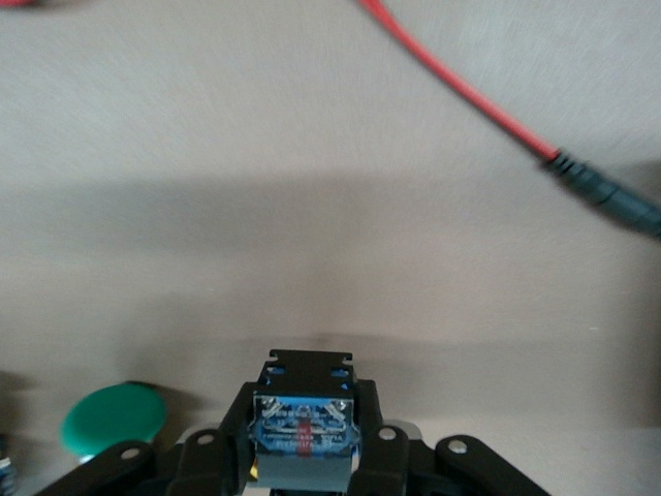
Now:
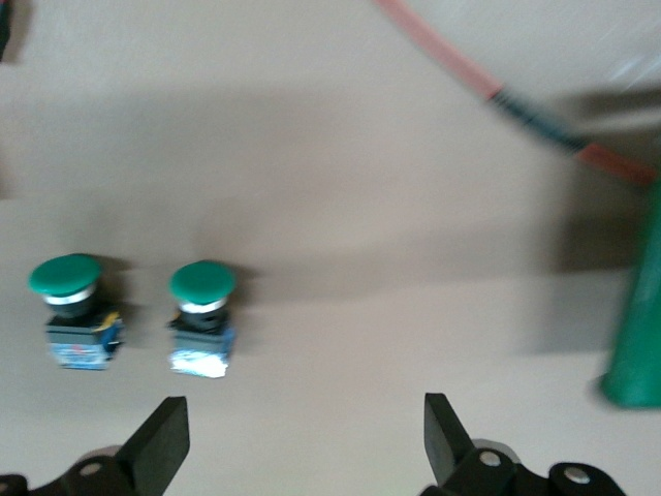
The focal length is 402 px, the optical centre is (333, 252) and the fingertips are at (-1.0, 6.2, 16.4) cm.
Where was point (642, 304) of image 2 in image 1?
out of view
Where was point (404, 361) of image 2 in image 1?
out of view
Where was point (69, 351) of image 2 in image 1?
out of view
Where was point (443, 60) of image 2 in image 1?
[490, 119]
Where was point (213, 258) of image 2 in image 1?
[141, 379]
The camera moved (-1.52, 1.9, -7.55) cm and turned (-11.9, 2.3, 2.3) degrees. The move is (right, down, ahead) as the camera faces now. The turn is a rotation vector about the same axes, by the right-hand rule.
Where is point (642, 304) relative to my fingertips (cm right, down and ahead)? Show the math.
In image 1: out of view, so can't triangulate
Depth by eye ≈ 20.2 cm
Right of the camera ≈ 15.7 cm
Down from the camera ≈ 2.6 cm
From the fingertips = (right, down, depth) - fingertips = (15.7, 2.6, 20.2) - (-1.0, 6.2, 16.4) = (16.7, -3.6, 3.8) cm
Would closing now pinch that exact spot? no
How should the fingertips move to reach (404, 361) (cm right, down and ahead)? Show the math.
In image 1: out of view, so can't triangulate
Depth by eye ≈ 30.9 cm
Right of the camera = (x - centre x) × depth / focal length = (404 - 333) × 30.9 / 402 = 5.5 cm
Down from the camera = (y - centre y) × depth / focal length = (361 - 252) × 30.9 / 402 = 8.4 cm
From the fingertips = (right, down, depth) - fingertips = (5.5, 8.4, 30.9) - (-1.0, 6.2, 16.4) = (6.5, 2.2, 14.5) cm
Would closing now pinch that exact spot? no
